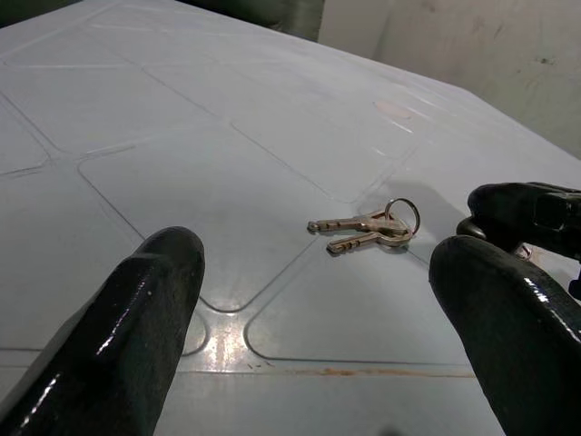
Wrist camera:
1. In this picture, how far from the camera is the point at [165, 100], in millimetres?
260 mm
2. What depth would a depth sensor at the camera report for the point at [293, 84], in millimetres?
412 mm
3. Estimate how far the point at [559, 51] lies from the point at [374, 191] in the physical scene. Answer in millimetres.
935 mm
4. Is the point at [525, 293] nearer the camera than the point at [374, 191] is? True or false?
True
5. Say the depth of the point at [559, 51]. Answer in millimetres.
870 mm
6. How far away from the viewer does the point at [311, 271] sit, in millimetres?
155 mm
